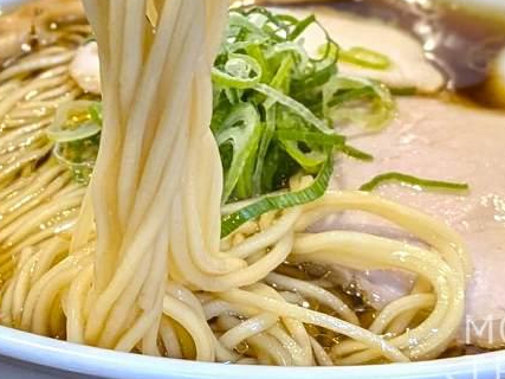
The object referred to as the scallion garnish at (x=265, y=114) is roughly 3 inches long.
